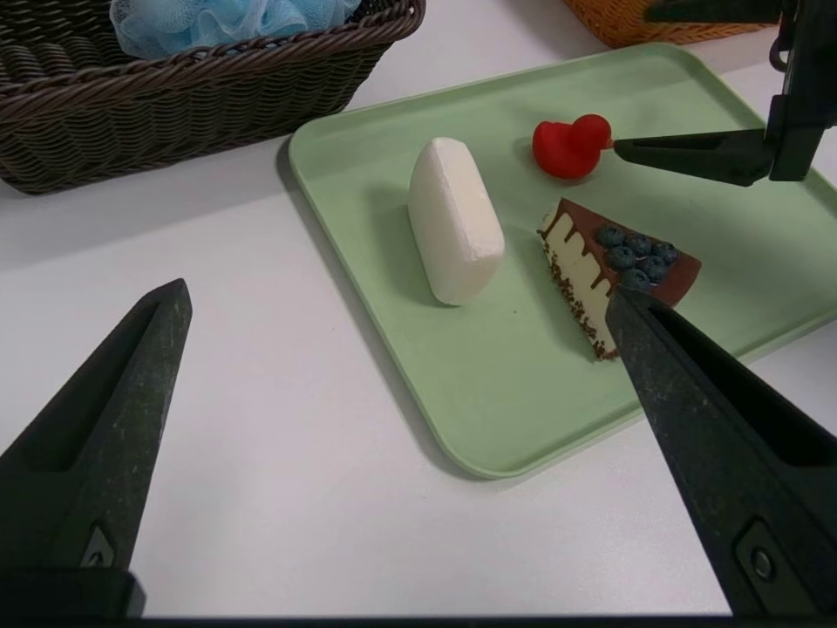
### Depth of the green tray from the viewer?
about 31.9 cm

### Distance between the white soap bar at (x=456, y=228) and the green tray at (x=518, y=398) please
about 10.3 cm

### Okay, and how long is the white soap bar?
about 9.1 cm

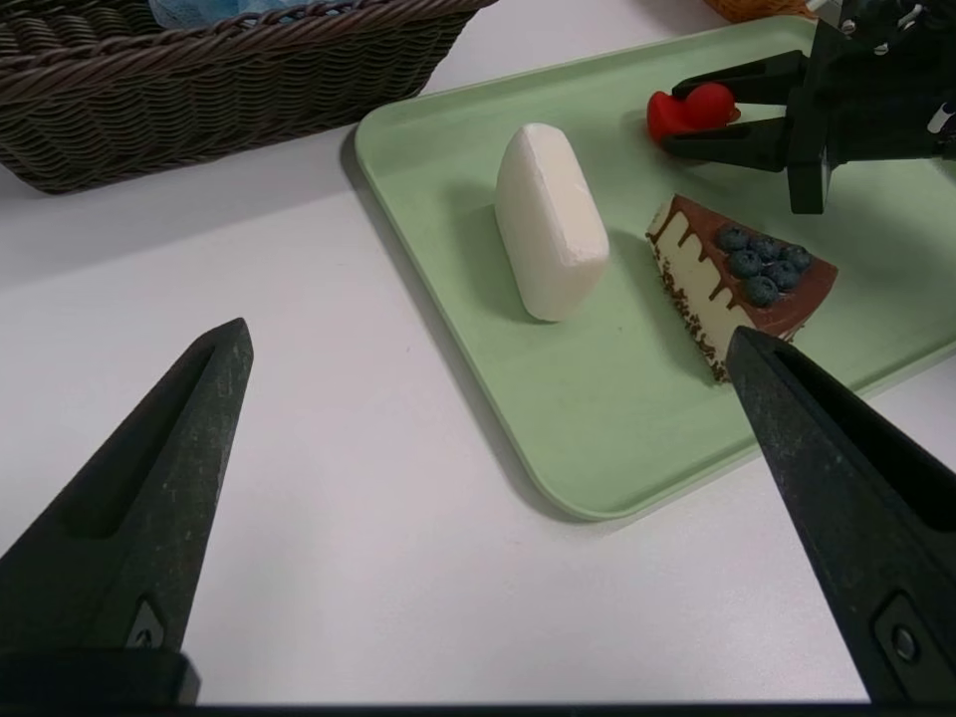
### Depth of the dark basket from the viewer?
about 27.4 cm

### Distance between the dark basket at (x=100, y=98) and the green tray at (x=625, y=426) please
about 28.1 cm

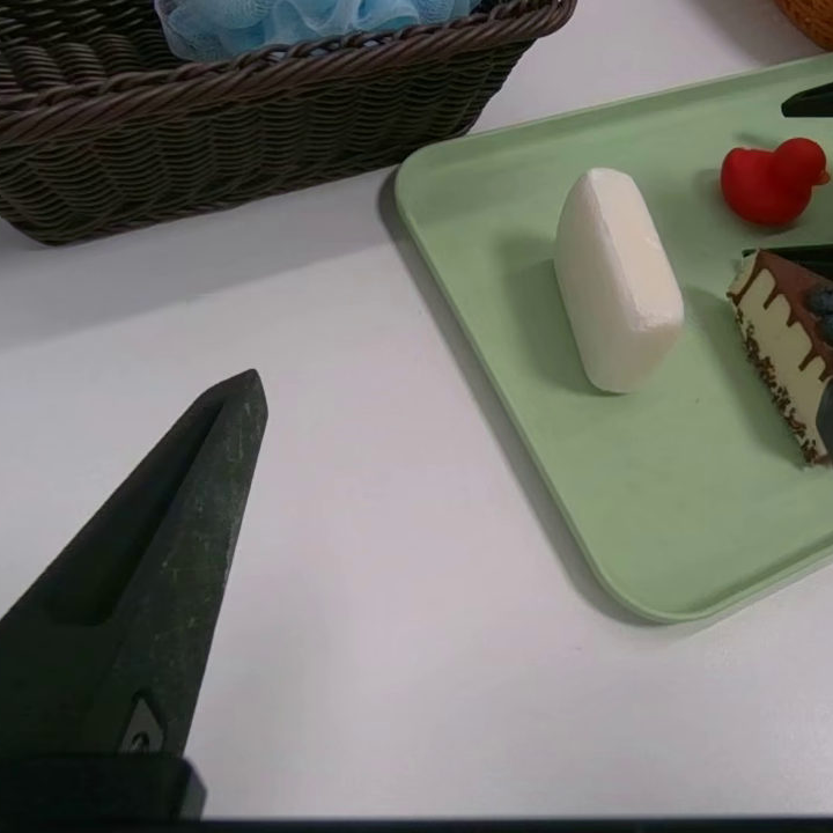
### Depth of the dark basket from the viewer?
about 25.4 cm

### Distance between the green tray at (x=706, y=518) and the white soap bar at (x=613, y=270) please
about 11.2 cm

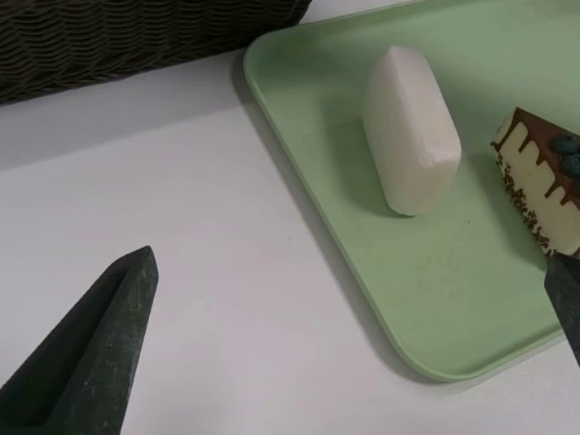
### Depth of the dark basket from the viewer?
about 27.8 cm

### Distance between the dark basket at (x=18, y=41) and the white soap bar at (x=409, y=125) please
about 21.4 cm

